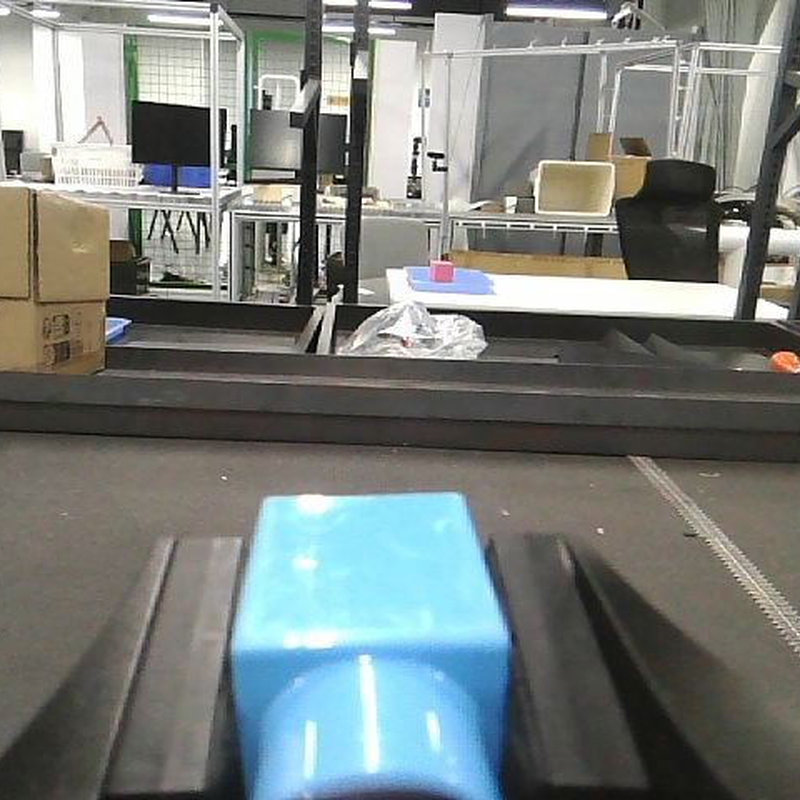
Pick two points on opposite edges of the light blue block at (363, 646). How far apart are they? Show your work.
True size ~ 2.8 cm
Edges: (230, 646), (510, 646)
Size in pixels = 510 - 230 = 280 px
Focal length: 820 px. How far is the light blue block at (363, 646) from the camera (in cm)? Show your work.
Distance = focal length * true size / size in pixels = 820 * 2.8 / 280 = 8.2 cm
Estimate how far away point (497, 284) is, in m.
2.383
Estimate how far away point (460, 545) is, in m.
0.099
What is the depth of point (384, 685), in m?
0.079
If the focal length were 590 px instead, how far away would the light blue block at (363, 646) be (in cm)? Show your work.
Distance = focal length * true size / size in pixels = 590 * 2.8 / 280 = 5.9 cm
